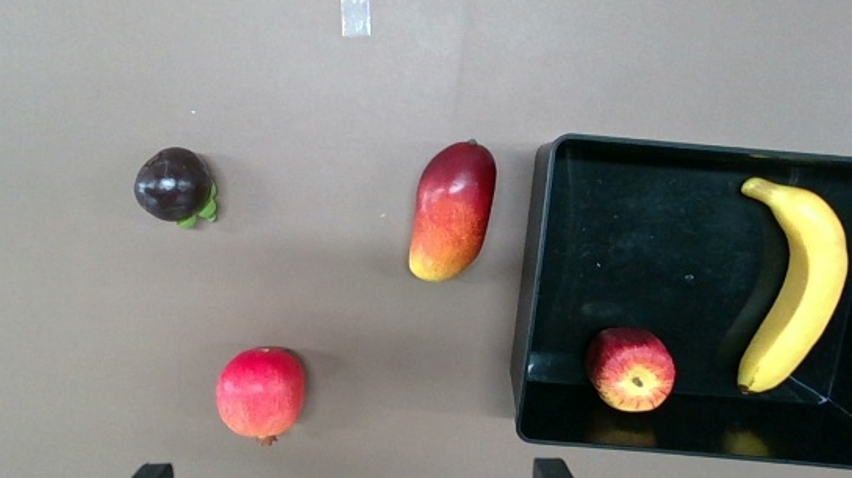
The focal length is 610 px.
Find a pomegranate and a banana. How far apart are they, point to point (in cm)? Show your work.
Pomegranate: pixel (263, 383), depth ≈ 51.6 cm
Banana: pixel (799, 316), depth ≈ 51.5 cm
Difference across the image ≈ 46.2 cm
Depth difference = 51.6 - 51.5 = 0.1 cm
Total distance = √(difference across the image² + depth difference²) = √(46.2² + 0.1²) = 46.2 cm
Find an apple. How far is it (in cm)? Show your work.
Pixel: (629, 364)
Edges: (587, 369), (674, 369)
Span in the image = 674 - 587 = 87 px
Real span ≈ 7.0 cm
Depth = focal length × real span / span in the image = 610 × 7.0 / 87 = 49.1 cm
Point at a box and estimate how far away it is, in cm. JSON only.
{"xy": [646, 238], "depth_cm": 54.1}
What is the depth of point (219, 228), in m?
0.548
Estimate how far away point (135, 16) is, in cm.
51.3
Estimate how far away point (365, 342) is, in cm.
56.7
